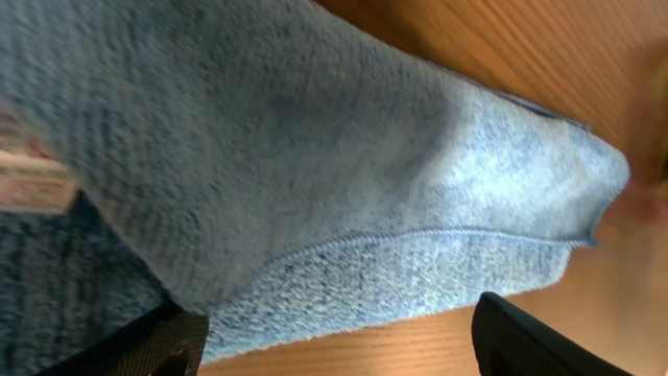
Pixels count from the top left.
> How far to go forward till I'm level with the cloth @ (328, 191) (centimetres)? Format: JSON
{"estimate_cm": 2.4}
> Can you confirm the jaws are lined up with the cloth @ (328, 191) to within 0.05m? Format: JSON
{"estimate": true}
